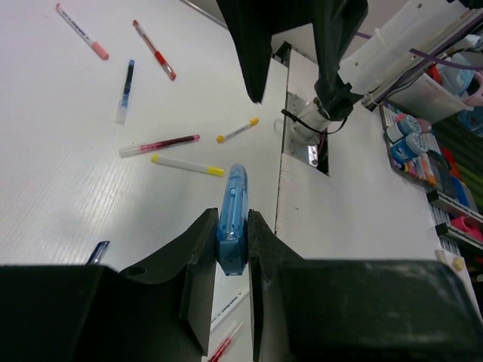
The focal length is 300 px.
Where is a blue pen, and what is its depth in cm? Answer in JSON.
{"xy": [232, 245], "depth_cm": 9.8}
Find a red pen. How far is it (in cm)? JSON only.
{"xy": [158, 56], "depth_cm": 57.1}
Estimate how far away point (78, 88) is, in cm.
45.7
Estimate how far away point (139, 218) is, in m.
0.41
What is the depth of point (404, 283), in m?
0.03
